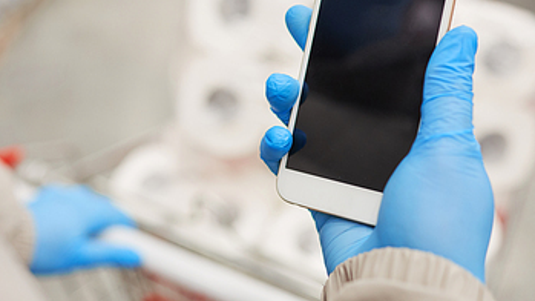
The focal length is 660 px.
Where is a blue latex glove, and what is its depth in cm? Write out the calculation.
Pixel: (426, 172)
Endpoints: (301, 6), (482, 280)
Span in pixels = √((482 - 301)² + (280 - 6)²) = 328 px
Actual span ≈ 15.5 cm
Distance from the camera = focal length · actual span / span in pixels = 660 · 15.5 / 328 = 31.2 cm
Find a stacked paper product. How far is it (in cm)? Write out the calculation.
Pixel: (508, 94)
Endpoints: (495, 251), (505, 5)
Span in pixels = √((505 - 495)² + (251 - 5)²) = 246 px
Actual span ≈ 24.4 cm
Distance from the camera = focal length · actual span / span in pixels = 660 · 24.4 / 246 = 65.5 cm
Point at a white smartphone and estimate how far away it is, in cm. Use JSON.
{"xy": [367, 66], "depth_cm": 31.8}
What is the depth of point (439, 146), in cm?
31.6
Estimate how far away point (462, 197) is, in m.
0.32
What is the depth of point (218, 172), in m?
0.87
